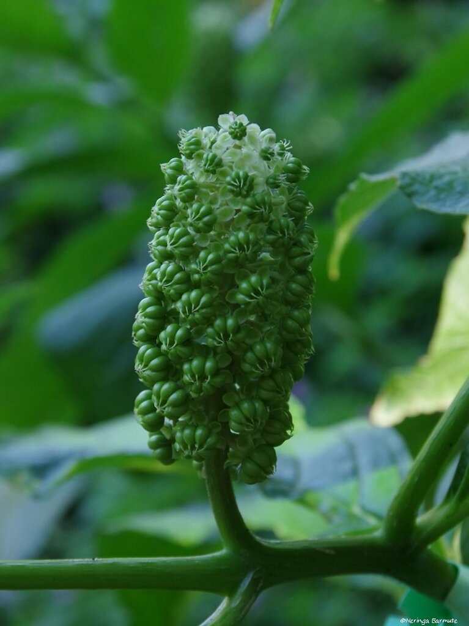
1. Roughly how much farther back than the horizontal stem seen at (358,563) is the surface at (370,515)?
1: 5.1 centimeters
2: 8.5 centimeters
2
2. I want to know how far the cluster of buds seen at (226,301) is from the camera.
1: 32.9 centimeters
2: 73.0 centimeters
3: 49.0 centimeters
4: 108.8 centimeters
1
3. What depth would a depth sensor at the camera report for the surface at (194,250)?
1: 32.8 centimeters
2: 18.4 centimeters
1
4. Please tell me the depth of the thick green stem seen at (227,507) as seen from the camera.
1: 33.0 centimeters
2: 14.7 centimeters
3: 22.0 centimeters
1
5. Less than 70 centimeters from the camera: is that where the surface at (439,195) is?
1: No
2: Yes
2
